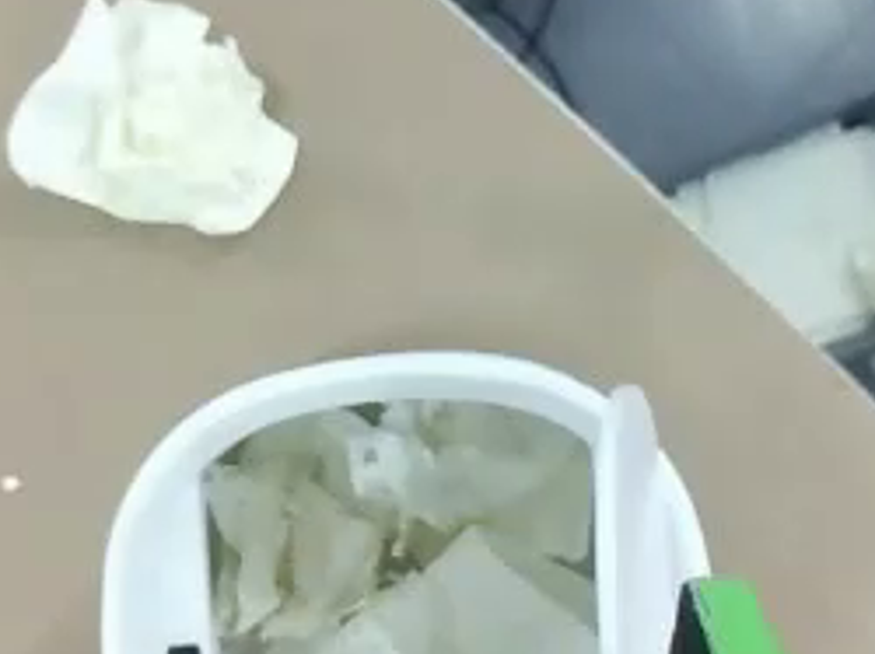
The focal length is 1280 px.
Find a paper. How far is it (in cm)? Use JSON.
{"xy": [145, 127], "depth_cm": 38.3}
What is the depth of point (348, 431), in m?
0.331
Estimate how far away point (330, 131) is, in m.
0.405
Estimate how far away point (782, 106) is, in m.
1.295
